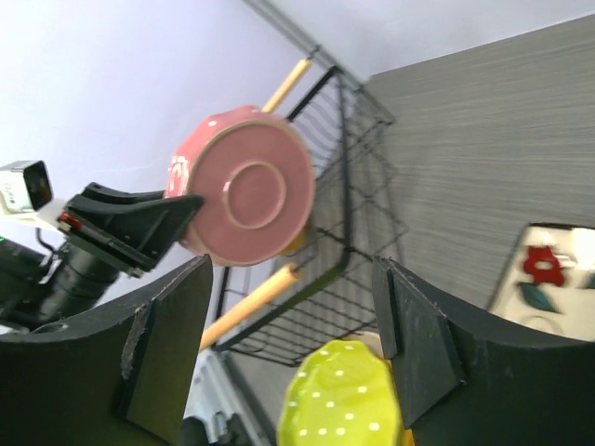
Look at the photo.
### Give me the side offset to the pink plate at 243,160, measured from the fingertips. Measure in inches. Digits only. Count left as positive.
2.2

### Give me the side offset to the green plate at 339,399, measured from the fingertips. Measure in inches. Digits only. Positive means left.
-2.1

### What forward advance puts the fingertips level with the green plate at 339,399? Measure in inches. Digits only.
1.5

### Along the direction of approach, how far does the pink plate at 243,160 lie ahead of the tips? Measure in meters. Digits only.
0.213

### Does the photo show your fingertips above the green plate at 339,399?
yes

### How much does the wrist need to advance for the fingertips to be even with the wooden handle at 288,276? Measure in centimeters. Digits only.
9.5

